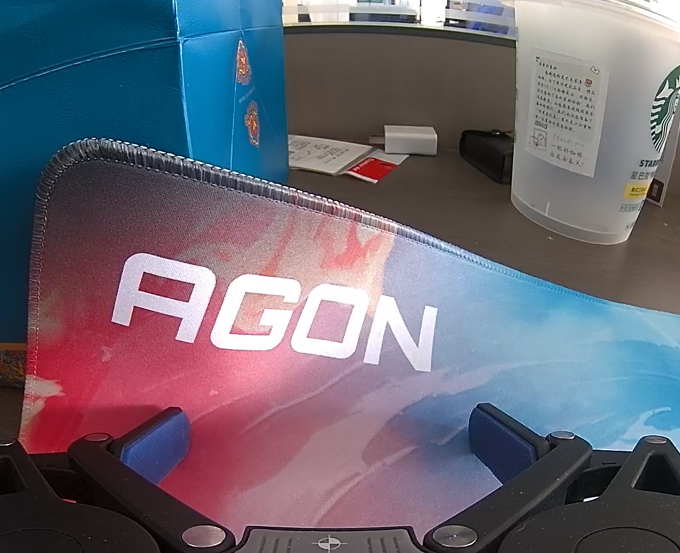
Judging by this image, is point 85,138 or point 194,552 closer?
point 194,552

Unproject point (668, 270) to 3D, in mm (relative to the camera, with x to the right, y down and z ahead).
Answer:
(248, -10, 254)

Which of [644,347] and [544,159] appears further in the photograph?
[544,159]

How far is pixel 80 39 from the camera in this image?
8.5cm

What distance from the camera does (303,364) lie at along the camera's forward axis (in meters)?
0.160

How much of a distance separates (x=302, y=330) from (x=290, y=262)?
1.14 inches

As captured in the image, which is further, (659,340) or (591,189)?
(591,189)

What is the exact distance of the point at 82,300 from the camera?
11.3 cm

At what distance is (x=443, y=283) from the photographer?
182 millimetres

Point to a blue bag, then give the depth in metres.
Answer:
[43,111], 0.094 metres

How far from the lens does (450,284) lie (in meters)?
0.184

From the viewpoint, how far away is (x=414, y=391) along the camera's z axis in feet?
0.538

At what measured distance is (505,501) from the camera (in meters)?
0.065

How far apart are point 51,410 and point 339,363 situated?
11.3cm

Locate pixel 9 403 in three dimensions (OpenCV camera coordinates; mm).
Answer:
(-160, 58, 155)

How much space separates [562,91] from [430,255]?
16.6 cm

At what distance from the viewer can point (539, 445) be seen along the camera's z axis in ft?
0.317

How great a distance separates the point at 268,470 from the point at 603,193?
0.271 m
